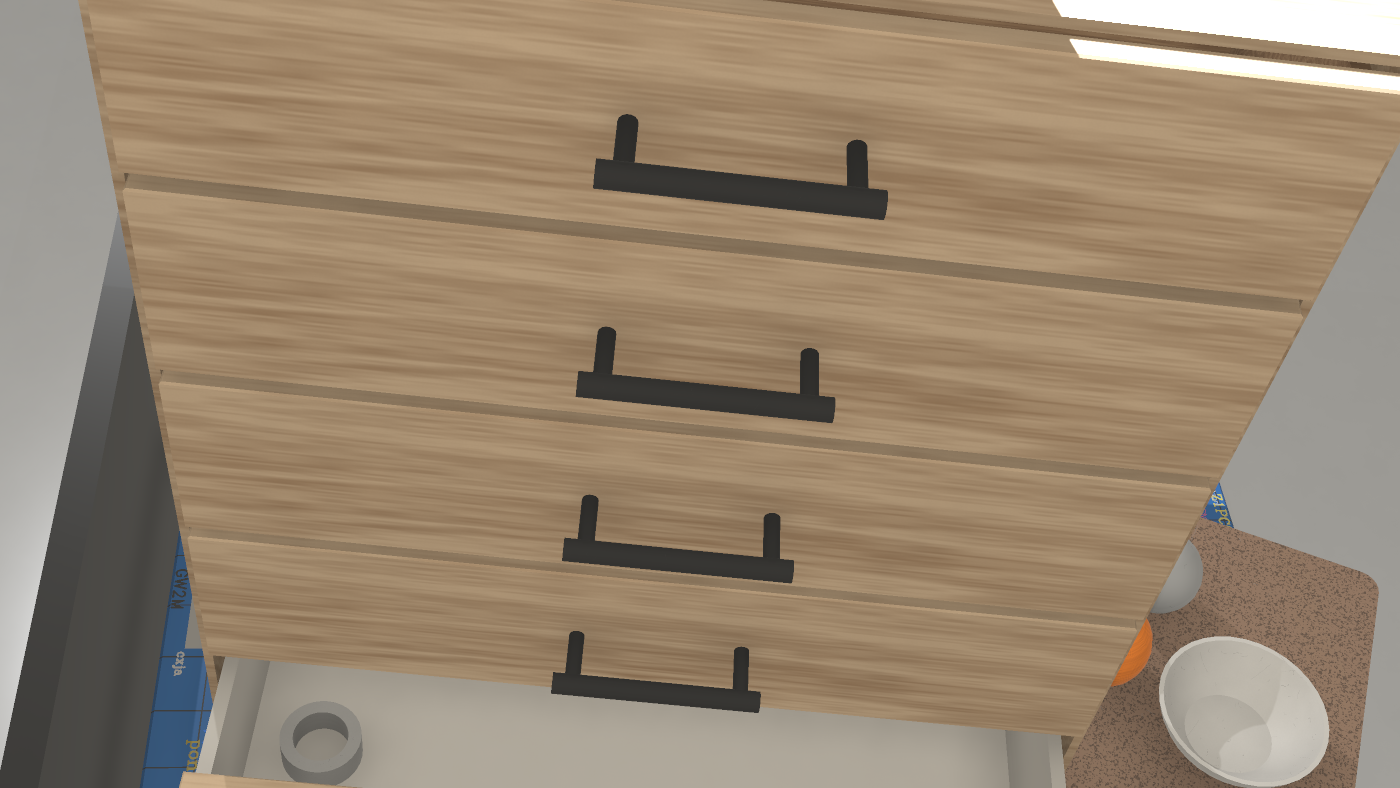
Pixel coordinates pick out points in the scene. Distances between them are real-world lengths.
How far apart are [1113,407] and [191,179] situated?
15.61 inches

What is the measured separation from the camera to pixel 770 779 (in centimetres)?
107.4

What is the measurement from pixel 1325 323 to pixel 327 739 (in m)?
1.679

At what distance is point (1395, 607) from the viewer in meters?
2.047

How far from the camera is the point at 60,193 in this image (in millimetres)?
2250

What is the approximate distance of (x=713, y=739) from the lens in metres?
1.088

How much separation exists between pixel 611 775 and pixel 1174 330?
1.589ft

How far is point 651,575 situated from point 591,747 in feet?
0.738

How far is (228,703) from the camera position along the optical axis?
0.973 m

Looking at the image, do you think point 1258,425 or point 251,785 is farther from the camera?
point 1258,425

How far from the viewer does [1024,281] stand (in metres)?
0.722

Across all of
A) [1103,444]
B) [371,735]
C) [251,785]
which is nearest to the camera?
[1103,444]

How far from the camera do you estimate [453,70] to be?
25.57 inches

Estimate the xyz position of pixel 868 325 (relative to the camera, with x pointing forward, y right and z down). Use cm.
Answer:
(74.2, 7.0, -2.9)

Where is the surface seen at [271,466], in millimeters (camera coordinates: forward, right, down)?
(831, -200, 34)

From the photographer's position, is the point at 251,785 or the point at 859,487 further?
the point at 251,785

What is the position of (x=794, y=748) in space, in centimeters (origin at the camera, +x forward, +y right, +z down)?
(109.0, 5.8, 21.7)

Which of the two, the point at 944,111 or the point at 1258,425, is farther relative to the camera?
the point at 1258,425

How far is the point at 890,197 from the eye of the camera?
27.05 inches

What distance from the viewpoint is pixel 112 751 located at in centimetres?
106.8

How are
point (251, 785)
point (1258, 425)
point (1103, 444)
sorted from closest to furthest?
point (1103, 444), point (251, 785), point (1258, 425)

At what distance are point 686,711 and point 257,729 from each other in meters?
0.258

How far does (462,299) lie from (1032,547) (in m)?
0.303
